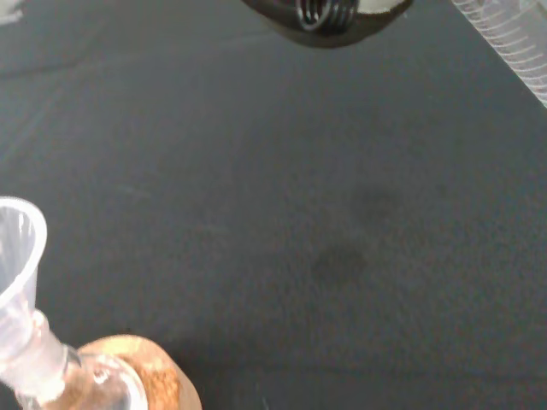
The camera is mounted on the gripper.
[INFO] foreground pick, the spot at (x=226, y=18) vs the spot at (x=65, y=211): spot at (x=65, y=211)
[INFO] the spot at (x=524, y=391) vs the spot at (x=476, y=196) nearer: spot at (x=524, y=391)
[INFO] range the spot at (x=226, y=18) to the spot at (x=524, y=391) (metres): 0.469
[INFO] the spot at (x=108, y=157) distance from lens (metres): 0.432
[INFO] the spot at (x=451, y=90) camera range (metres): 0.369
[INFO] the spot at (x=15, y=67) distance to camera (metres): 0.629
